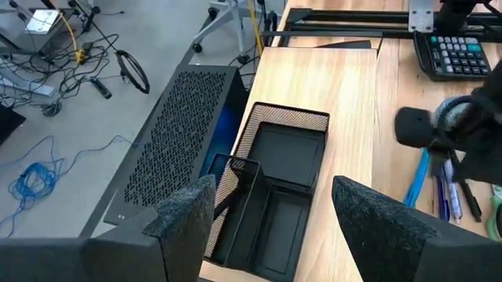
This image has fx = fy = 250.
approach-axis distance from the jaw tips to the organizer at column 269, row 149: 25.0 cm
